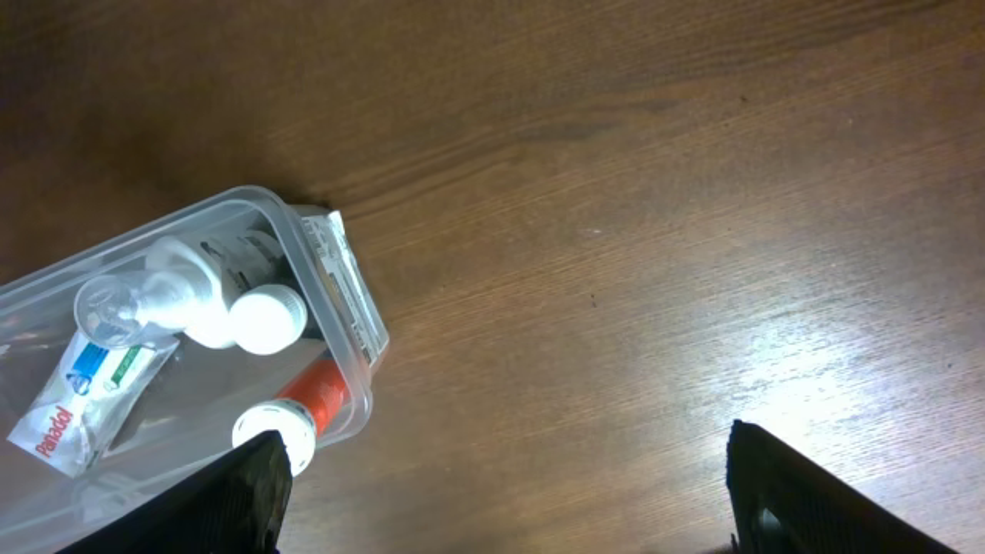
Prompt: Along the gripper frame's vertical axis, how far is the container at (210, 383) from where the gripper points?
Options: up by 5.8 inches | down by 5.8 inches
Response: down by 5.8 inches

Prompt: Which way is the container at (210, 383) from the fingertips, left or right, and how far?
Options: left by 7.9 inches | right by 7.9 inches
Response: left by 7.9 inches

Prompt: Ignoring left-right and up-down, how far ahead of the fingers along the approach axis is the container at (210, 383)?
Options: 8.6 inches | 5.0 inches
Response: 8.6 inches

